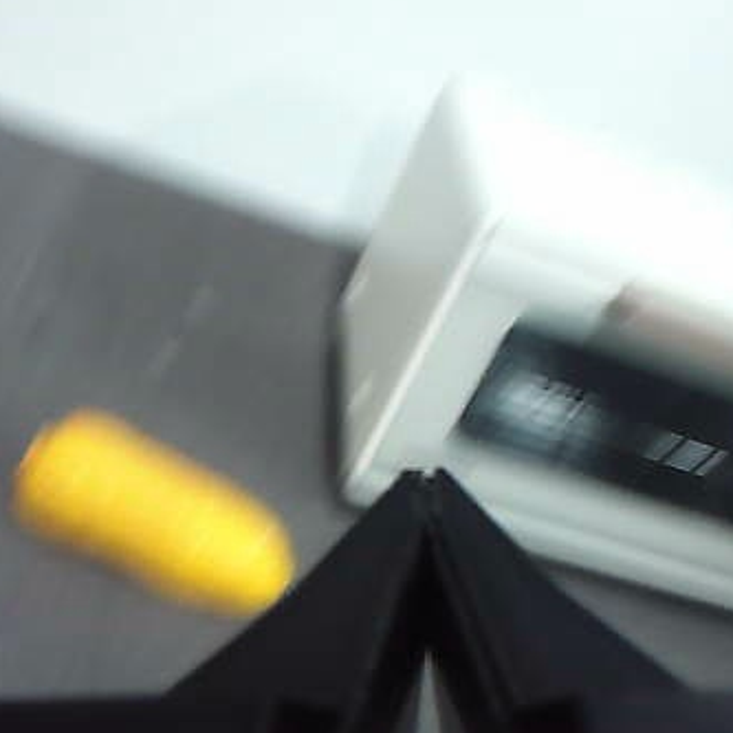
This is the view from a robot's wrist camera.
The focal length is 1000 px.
(1) From the camera's view, which of left or right makes the statement 'the oven at (670, 386) lies to the ___ of the corn cob at (152, 507)' untrue?
Solution: left
(2) If I poke the right side of the oven at (670, 386), as seen in the image, does it move closer to the corn cob at (152, 507)?
Solution: yes
